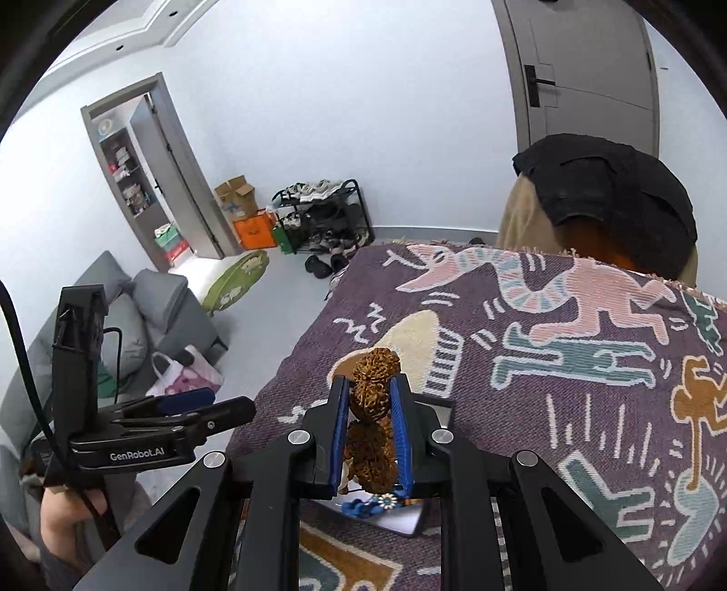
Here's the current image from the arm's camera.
I need to know which is nearer the camera, point (501, 179) or point (304, 365).
=> Point (304, 365) sits closer.
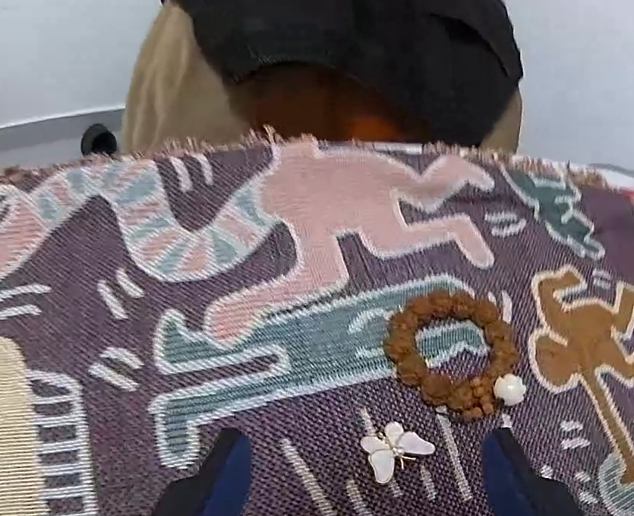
I need to know which is nearer the camera, point (57, 49) or point (299, 463).
=> Point (299, 463) sits closer.
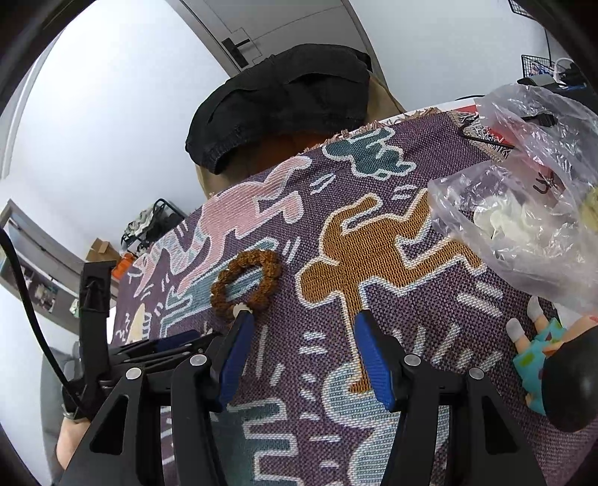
I need to know which is nearer the camera, point (121, 196) or point (419, 343).
=> Point (419, 343) sits closer.
